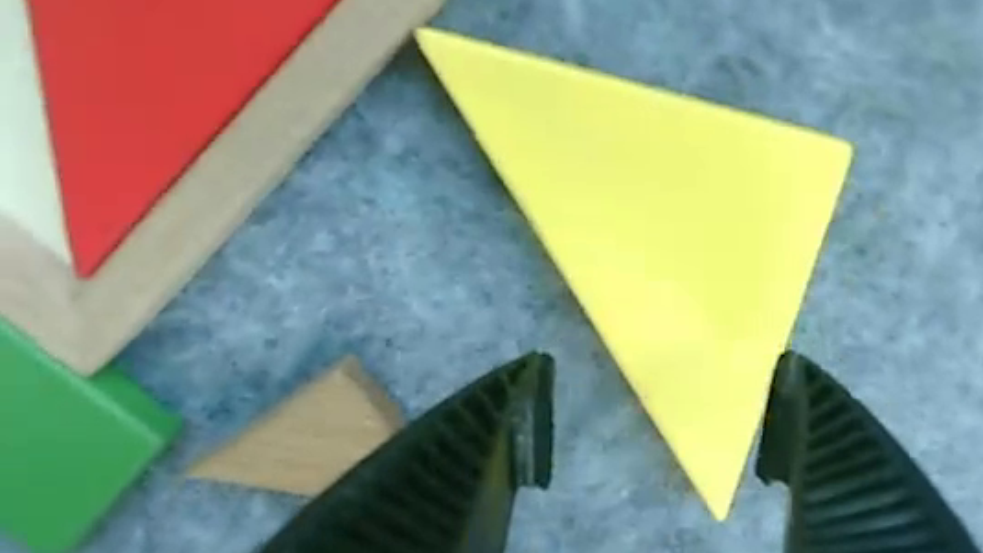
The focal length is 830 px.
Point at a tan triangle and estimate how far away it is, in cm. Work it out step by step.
Pixel: (302, 436)
Edges: (243, 486), (381, 389)
Apparent size = √((381 - 243)² + (486 - 389)²) = 169 px
Actual size ≈ 2.8 cm
Distance from the camera = focal length × actual size / apparent size = 830 × 2.8 / 169 = 13.8 cm
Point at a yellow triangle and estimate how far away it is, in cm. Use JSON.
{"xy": [660, 214], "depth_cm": 13.1}
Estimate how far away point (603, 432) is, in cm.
15.0
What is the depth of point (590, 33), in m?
0.131
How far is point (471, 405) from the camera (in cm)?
10.8
